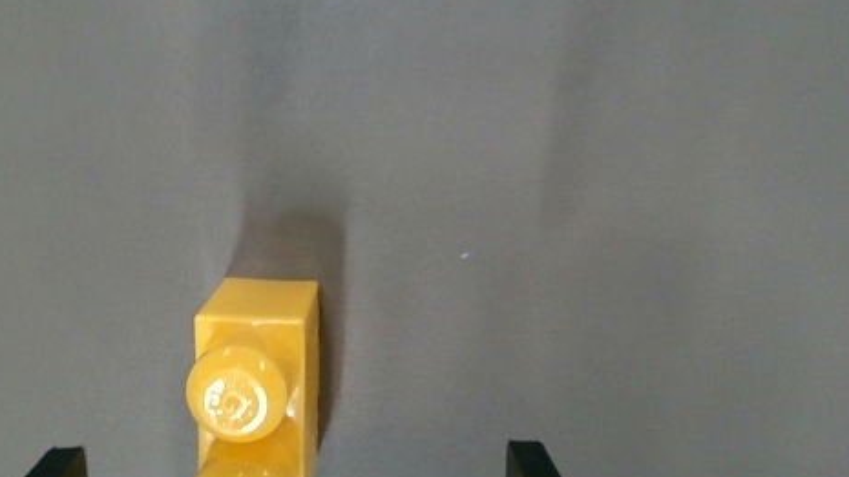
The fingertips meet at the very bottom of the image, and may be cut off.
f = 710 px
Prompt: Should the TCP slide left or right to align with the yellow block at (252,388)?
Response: Left

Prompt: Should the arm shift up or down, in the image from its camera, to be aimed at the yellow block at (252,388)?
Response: Up

